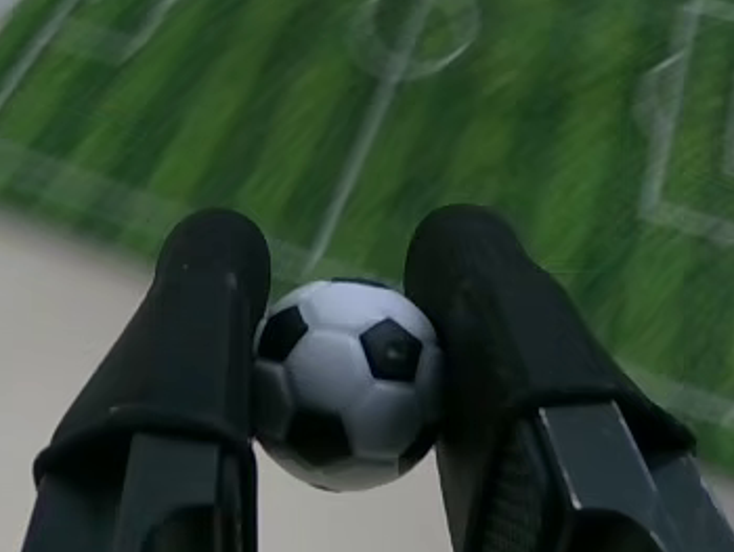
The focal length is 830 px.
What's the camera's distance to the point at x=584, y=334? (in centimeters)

Around 7 cm.

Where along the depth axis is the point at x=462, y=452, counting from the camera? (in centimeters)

Around 8 cm.

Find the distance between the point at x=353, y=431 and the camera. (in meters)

Around 0.08 m.

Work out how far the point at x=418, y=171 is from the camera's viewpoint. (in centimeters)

Around 22 cm.

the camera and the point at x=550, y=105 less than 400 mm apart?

Yes.

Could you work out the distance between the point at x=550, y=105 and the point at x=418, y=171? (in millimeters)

Around 42 mm.

